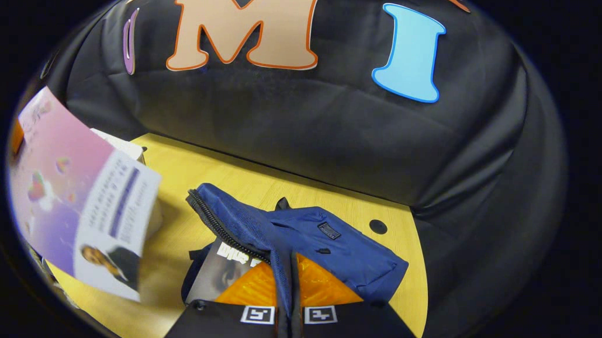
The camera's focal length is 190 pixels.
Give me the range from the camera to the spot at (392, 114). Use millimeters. 369 mm
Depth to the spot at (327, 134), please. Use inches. 16.9 in
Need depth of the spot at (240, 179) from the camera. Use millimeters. 495 mm
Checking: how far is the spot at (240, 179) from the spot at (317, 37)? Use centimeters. 44.5 cm
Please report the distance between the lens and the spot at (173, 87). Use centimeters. 38.8 cm
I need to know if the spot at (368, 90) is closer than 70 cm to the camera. yes
